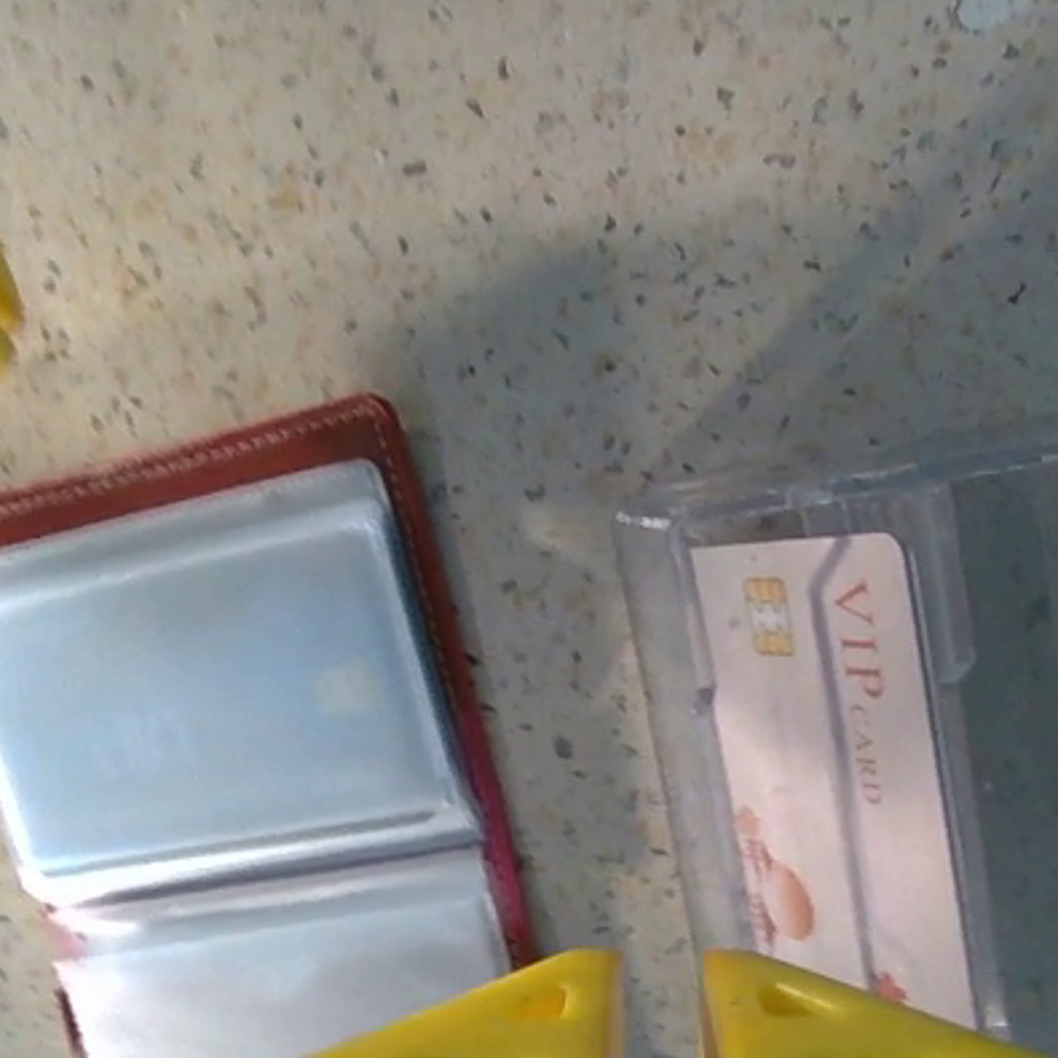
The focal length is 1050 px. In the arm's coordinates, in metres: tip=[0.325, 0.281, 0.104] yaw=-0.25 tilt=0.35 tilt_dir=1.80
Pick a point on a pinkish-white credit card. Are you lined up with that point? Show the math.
Pinkish-white credit card: at (842, 767)
Where the gripper would land: (734, 766)
Gap right in the image: about 0.016 m
Gap up in the image: about 0.004 m
Image right, in the arm's axes = (cos(yaw), sin(yaw)) = (cos(-0.25), sin(-0.25)) = (0.969, -0.247)
Image up, in the arm's axes = (-sin(yaw), cos(yaw)) = (0.247, 0.969)
Move = gap right * image right + gap up * image up = 0.016 * (0.969, -0.247) + 0.004 * (0.247, 0.969) = (0.016, 0.000) m
New position = tip + move = (0.325, 0.281) + (0.016, 0.000) = (0.341, 0.281) m
Distance to move = sqrt(0.016^2 + 0.000^2) = 0.016 m
Lined up (within 0.02 m)? 0.016 < 0.02, so yes
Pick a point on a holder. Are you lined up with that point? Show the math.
Holder: at (215, 713)
Where the gripper would land: (734, 766)
Gap right in the image: about -0.095 m
Gap up in the image: about 0.003 m
Image right, in the arm's axes = (cos(yaw), sin(yaw)) = (cos(-0.25), sin(-0.25)) = (0.969, -0.247)
Image up, in the arm's axes = (-sin(yaw), cos(yaw)) = (0.247, 0.969)
Move = gap right * image right + gap up * image up = -0.095 * (0.969, -0.247) + 0.003 * (0.247, 0.969) = (-0.091, 0.026) m
New position = tip + move = (0.325, 0.281) + (-0.091, 0.026) = (0.234, 0.307) m
Distance to move = sqrt((-0.091)^2 + 0.026^2) = 0.095 m
Lined up (within 0.02 m)? 0.095 >= 0.02, so no
